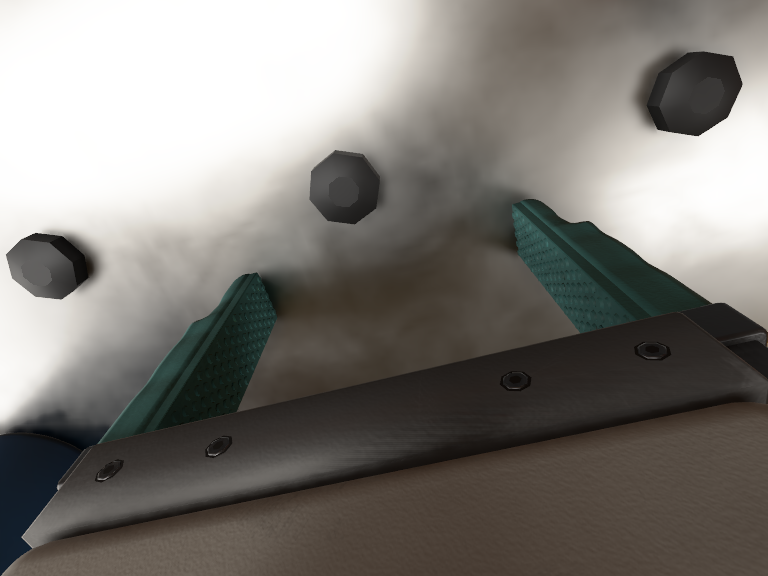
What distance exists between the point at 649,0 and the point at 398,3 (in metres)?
0.084

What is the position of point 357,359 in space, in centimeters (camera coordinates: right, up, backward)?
(-1.3, -3.5, -20.7)

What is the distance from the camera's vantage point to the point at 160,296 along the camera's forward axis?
191mm

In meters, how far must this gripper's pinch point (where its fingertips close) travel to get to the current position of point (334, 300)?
0.030

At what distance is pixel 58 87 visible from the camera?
154 millimetres

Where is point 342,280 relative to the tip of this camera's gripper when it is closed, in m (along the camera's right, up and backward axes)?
(-0.020, -0.007, -0.003)

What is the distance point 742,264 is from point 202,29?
0.773 ft

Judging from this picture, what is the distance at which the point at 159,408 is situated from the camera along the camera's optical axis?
0.110m

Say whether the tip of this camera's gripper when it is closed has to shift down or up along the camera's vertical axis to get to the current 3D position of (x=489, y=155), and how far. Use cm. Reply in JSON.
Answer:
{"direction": "up", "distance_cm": 4.1}

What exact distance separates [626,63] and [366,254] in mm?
118

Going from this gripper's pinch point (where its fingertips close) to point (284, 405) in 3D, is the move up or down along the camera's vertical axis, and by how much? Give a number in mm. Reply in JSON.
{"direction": "down", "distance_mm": 32}

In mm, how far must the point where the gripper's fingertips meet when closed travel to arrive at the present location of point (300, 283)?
40

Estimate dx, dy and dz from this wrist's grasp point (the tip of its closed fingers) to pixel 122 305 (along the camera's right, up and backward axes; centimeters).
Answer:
(-11.9, -1.8, -0.8)

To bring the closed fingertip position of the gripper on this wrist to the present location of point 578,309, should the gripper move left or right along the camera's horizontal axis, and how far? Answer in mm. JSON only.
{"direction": "right", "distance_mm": 55}

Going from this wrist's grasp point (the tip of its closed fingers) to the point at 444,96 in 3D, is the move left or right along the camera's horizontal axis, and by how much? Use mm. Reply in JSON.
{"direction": "right", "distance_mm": 21}

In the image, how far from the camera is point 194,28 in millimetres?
146

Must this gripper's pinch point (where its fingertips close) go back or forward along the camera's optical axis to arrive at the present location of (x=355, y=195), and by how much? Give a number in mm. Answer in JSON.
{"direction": "back", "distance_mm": 24}

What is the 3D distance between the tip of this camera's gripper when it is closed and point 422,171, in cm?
4.1

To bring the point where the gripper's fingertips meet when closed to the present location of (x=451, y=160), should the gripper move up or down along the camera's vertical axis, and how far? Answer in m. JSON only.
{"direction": "up", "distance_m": 0.039}

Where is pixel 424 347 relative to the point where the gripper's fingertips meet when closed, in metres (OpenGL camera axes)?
(0.018, -0.039, -0.019)
